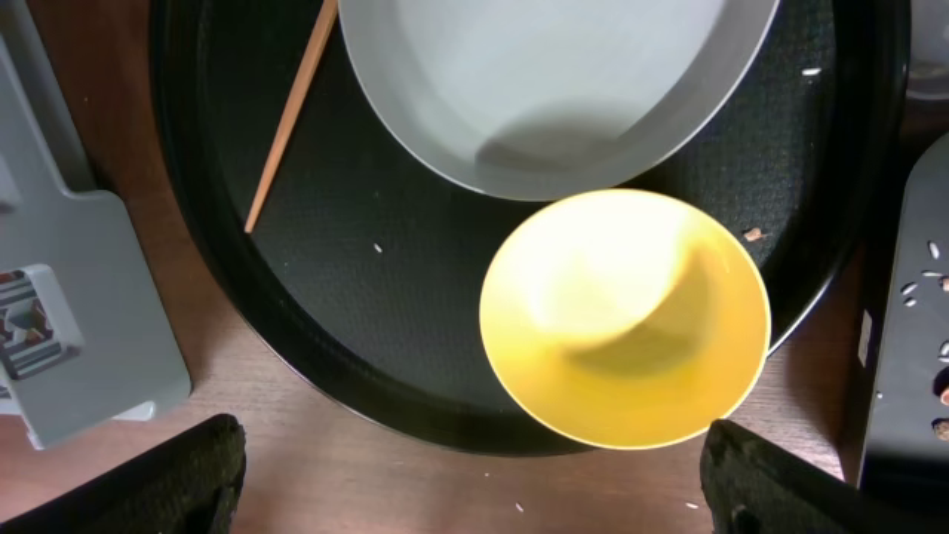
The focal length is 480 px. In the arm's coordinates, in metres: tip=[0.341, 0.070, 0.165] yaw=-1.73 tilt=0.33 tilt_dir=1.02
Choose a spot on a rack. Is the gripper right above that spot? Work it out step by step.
Rack: pixel (74, 297)
Going straight down, the gripper lands at: (567, 243)
Offset right in the picture ≈ -0.307 m
Offset up in the picture ≈ -0.052 m
Picture right, in the arm's axes = (cos(yaw), sin(yaw)) = (cos(-1.73), sin(-1.73)) = (-0.159, -0.987)
Picture up, in the arm's axes = (-sin(yaw), cos(yaw)) = (0.987, -0.159)
Move = offset right * picture right + offset up * picture up = -0.307 * (-0.159, -0.987) + (-0.052) * (0.987, -0.159) = (-0.003, 0.311) m
New position = tip + move = (0.341, 0.070) + (-0.003, 0.311) = (0.338, 0.381) m
Length of the move = sqrt((-0.003)^2 + 0.311^2) = 0.311 m
Lined up (within 0.02 m)? 0.311 >= 0.02, so no
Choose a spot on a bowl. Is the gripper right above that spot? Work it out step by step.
Bowl: pixel (623, 318)
Going straight down, the gripper lands at: (567, 243)
Offset right in the picture ≈ 0.031 m
Offset up in the picture ≈ -0.039 m
Picture right, in the arm's axes = (cos(yaw), sin(yaw)) = (cos(-1.73), sin(-1.73)) = (-0.159, -0.987)
Picture up, in the arm's axes = (-sin(yaw), cos(yaw)) = (0.987, -0.159)
Move = offset right * picture right + offset up * picture up = 0.031 * (-0.159, -0.987) + (-0.039) * (0.987, -0.159) = (-0.043, -0.024) m
New position = tip + move = (0.341, 0.070) + (-0.043, -0.024) = (0.298, 0.046) m
Length of the move = sqrt((-0.043)^2 + (-0.024)^2) = 0.049 m
Lined up (within 0.02 m)? 0.049 >= 0.02, so no
